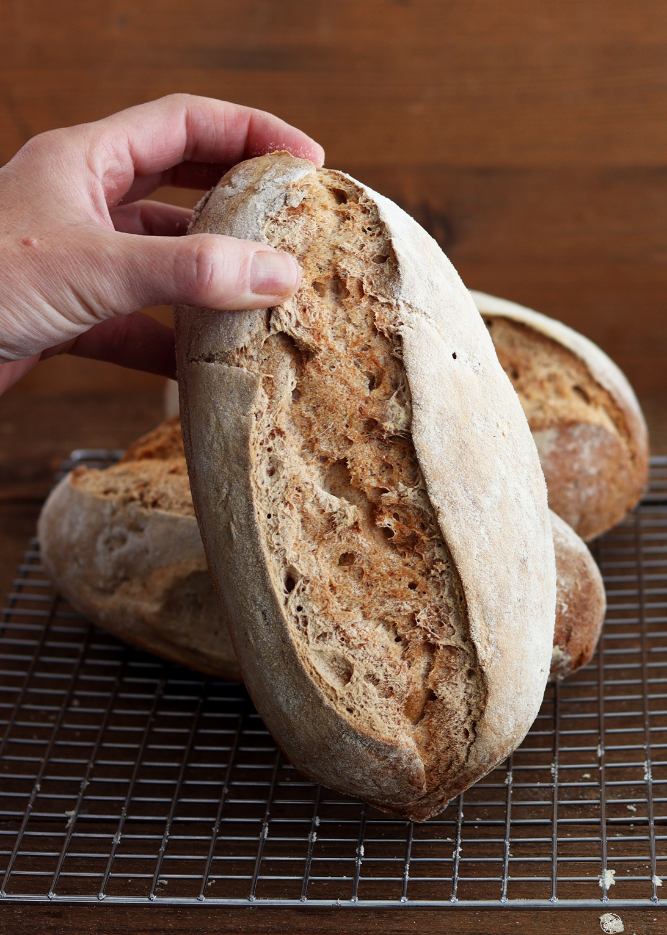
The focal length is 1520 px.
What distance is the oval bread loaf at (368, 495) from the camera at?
approx. 477 millimetres
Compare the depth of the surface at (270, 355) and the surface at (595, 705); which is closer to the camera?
the surface at (270, 355)
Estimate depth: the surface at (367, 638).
approx. 473 millimetres
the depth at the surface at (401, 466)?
approx. 473 millimetres
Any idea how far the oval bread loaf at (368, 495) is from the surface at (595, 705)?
approx. 151 millimetres
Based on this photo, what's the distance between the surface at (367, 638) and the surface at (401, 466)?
approx. 55 millimetres
